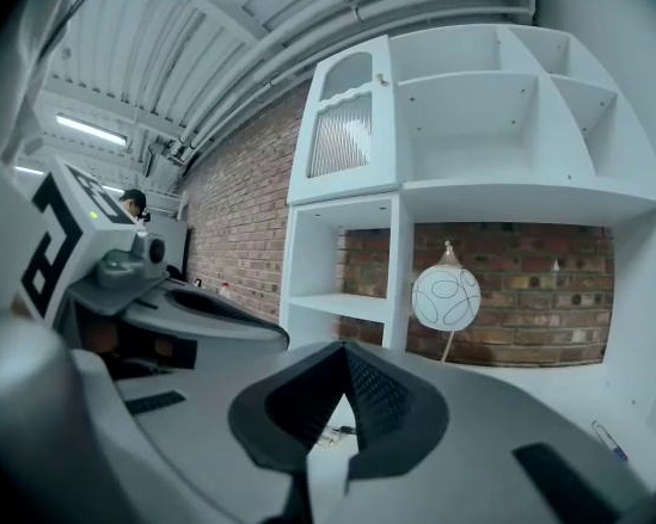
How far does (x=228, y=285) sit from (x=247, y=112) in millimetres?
1700

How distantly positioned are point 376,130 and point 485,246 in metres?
0.472

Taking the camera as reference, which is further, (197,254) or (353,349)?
(197,254)

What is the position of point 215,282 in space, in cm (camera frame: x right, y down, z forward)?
(-93.2, 17.2, 139.0)

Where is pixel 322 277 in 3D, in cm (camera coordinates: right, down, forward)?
(-2.0, 5.0, 58.3)

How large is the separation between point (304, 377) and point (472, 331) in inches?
24.24

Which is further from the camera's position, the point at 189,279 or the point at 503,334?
the point at 189,279

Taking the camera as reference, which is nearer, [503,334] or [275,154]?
[503,334]

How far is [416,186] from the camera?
300mm

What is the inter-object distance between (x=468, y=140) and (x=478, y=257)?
1.297 ft

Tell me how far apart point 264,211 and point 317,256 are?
684mm

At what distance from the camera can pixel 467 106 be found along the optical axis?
1.030ft

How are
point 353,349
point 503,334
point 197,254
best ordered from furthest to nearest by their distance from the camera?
point 197,254, point 503,334, point 353,349

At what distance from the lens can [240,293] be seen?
1147 millimetres

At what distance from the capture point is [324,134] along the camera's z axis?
43.3cm

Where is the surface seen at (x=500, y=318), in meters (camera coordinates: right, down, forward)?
(0.522, 0.182, 0.398)

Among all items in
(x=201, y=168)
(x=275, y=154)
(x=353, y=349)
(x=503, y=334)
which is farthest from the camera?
(x=201, y=168)

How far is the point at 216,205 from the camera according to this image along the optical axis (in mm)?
1536

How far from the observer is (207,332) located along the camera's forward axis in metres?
0.088

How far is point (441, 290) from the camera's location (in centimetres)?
26.4

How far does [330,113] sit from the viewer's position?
1.410 feet

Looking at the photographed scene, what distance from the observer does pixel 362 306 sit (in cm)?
42.0

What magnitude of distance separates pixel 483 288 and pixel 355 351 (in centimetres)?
57.6
